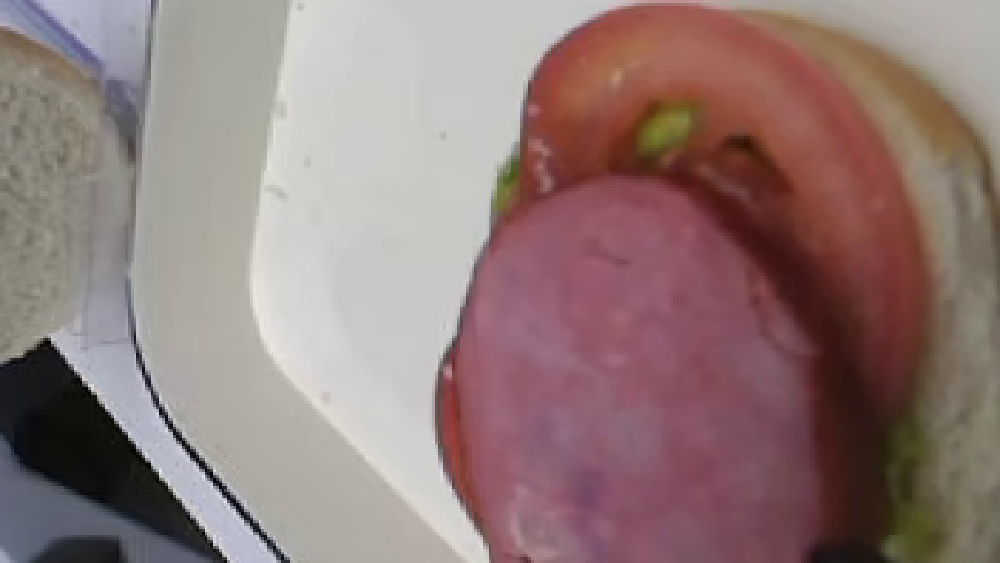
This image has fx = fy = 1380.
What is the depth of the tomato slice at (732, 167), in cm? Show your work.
True size ≈ 5.4 cm
Edges: (545, 54), (927, 285)
Size in the image = √((927 - 545)² + (285 - 54)²) = 446 px
Depth = focal length · true size / size in the image = 1380 · 5.4 / 446 = 16.7 cm
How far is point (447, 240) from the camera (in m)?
0.242
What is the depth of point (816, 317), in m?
0.152
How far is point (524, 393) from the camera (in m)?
0.177
